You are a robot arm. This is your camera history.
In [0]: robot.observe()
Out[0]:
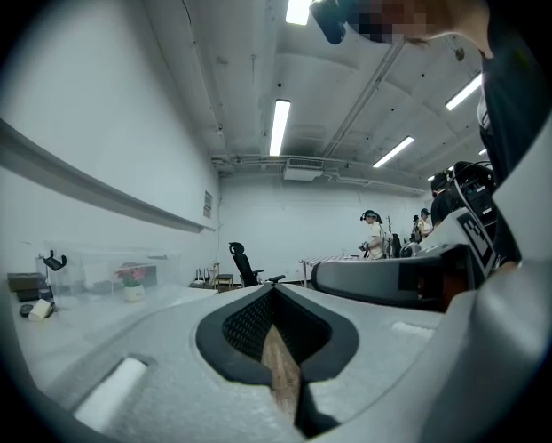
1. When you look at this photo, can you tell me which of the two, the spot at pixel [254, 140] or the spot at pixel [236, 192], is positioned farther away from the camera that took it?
spot at pixel [236, 192]
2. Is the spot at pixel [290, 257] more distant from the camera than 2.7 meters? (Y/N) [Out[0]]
Y.
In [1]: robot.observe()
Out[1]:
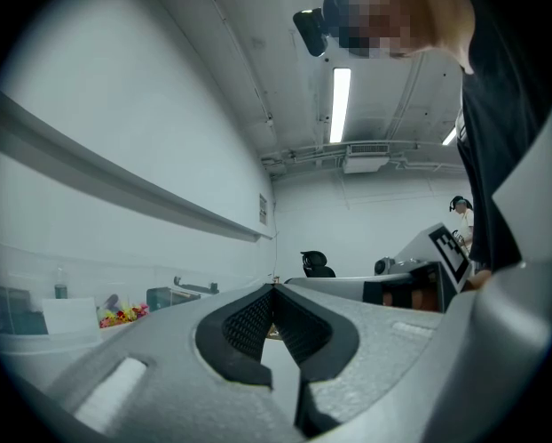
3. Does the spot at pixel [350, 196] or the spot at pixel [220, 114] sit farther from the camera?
spot at pixel [350, 196]
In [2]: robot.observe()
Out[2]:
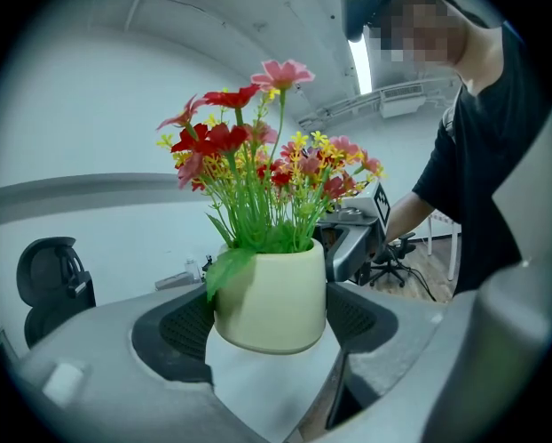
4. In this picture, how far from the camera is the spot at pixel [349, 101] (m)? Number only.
2.04
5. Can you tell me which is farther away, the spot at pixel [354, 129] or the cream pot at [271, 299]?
spot at pixel [354, 129]
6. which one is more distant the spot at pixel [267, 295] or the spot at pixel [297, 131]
spot at pixel [297, 131]
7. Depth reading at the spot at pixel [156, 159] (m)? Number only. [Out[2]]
0.61
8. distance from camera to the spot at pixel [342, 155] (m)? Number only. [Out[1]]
2.63
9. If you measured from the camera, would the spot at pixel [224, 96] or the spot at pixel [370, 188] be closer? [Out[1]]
spot at pixel [224, 96]
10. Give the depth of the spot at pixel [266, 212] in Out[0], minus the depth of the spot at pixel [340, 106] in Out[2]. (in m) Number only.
1.39
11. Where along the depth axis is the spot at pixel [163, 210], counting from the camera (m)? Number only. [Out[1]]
0.82
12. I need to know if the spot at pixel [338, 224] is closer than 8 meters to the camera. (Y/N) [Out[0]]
Y.
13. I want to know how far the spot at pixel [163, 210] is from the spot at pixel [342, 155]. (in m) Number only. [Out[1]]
3.24
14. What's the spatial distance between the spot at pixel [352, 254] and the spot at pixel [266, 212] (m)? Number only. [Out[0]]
2.77
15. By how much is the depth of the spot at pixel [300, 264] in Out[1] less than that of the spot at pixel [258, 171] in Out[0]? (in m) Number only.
0.88
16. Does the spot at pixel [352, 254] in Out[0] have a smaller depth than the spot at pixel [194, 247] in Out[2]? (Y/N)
N.
